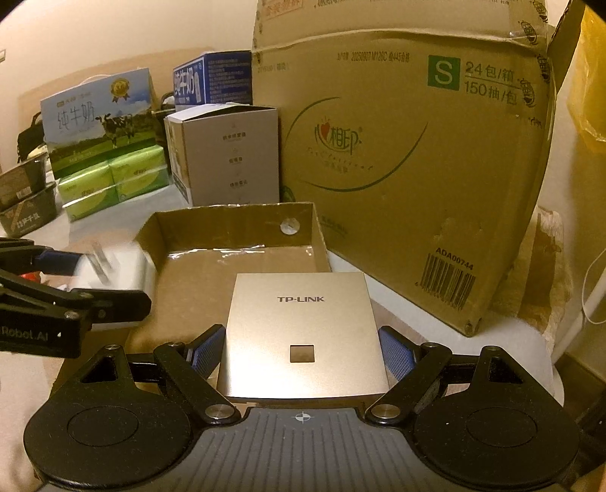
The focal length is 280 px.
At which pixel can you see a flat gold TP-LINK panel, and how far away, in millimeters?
(303, 333), 132 millimeters

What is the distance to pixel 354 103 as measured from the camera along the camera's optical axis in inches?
9.70

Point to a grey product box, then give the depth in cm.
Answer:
(230, 155), 33.6 cm

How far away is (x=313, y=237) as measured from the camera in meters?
0.356

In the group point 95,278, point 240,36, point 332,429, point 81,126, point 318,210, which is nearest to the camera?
point 332,429

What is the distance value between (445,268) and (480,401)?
21.4 cm

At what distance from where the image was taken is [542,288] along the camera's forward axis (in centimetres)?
29.4

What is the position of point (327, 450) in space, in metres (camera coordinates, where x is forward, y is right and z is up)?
(0.046, 0.005, -0.036)

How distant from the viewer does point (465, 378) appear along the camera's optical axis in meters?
0.078

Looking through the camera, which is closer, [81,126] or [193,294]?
[193,294]

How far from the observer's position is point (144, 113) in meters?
0.510

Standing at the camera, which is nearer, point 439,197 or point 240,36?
point 439,197

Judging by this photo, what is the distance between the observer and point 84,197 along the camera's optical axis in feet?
1.511

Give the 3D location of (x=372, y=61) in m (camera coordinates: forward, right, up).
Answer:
(0.208, 0.065, 0.185)

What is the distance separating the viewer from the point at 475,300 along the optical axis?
228 mm

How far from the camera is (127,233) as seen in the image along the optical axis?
417 millimetres

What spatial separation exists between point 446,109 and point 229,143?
25.4 centimetres

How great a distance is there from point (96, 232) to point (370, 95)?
1.624 feet

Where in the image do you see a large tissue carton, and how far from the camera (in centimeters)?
(409, 151), 22.6 centimeters

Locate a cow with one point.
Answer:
(119, 128)

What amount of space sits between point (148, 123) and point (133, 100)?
0.071 metres
